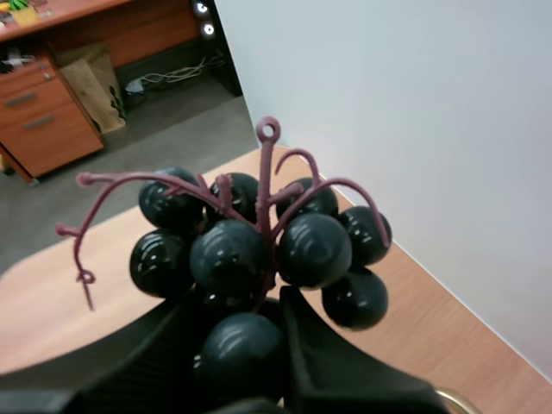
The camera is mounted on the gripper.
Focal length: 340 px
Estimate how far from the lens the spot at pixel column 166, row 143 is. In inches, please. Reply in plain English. The camera is separated from the spot at pixel column 166, row 143 by 108.6 in.
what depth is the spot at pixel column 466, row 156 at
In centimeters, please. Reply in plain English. The spot at pixel column 466, row 156 is at a depth of 22.5 cm.
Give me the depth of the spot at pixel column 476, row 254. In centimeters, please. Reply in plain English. The estimated depth of the spot at pixel column 476, row 254 from the camera is 26.5 cm.
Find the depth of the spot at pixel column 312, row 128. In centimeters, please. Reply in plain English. Measured from the camera, the spot at pixel column 312, row 128 is 42.0 cm away.
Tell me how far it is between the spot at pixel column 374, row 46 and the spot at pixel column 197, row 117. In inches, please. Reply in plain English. The Euclidean distance from the spot at pixel column 374, row 46 to the spot at pixel column 197, row 117 measures 114.9 in.
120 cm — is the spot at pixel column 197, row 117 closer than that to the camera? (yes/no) No.
